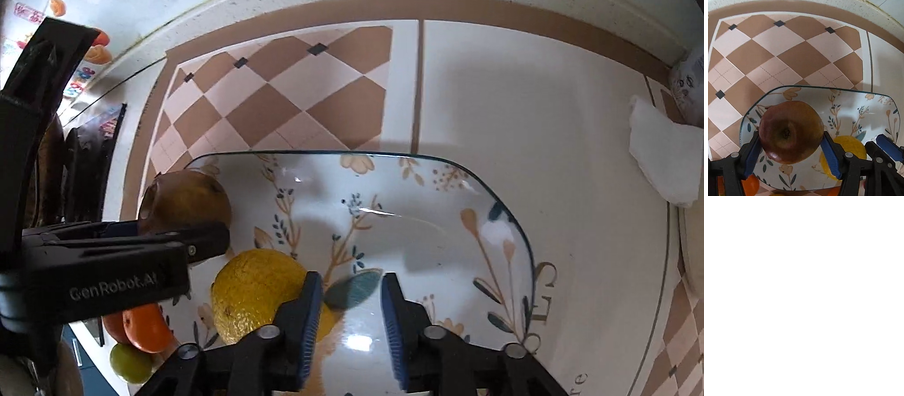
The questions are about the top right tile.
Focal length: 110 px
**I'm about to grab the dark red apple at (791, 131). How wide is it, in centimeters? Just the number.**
6

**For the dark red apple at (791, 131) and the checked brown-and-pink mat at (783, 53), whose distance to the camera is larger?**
checked brown-and-pink mat

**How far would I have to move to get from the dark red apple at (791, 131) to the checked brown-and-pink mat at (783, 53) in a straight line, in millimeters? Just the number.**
113

